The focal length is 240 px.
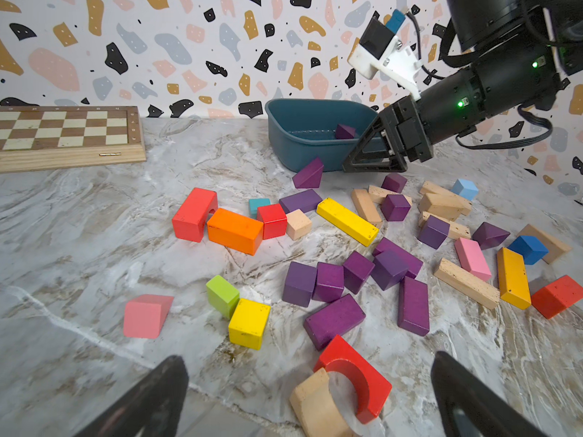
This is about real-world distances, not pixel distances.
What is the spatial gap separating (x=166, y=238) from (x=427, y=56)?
31.17 inches

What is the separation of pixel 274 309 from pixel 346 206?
199 mm

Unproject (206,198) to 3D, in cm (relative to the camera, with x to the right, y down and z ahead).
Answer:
(-10.0, -2.1, 30.4)

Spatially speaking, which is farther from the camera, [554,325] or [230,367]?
[554,325]

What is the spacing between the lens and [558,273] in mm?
344

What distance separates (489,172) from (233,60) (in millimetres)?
619

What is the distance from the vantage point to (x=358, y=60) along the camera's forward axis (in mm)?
269

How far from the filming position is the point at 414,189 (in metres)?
0.445

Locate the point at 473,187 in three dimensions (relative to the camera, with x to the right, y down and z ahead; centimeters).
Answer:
(33.6, -5.3, 43.0)

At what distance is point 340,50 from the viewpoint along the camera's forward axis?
58.3cm

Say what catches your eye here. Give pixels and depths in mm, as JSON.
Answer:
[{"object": "chessboard", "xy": [47, 132], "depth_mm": 353}, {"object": "purple wedge", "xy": [310, 173], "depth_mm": 384}, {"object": "tan arch", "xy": [316, 401], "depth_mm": 181}, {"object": "red arch", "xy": [353, 375], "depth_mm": 202}, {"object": "teal storage bin", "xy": [292, 140], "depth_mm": 371}]

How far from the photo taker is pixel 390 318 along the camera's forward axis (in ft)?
0.843

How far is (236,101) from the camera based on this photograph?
0.574 metres

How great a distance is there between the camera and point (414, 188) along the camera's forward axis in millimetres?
448

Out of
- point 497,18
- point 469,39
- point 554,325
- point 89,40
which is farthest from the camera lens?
point 89,40

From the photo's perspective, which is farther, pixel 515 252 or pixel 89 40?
pixel 89 40

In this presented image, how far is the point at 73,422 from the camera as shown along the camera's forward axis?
0.572 feet

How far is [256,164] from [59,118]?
0.279 metres
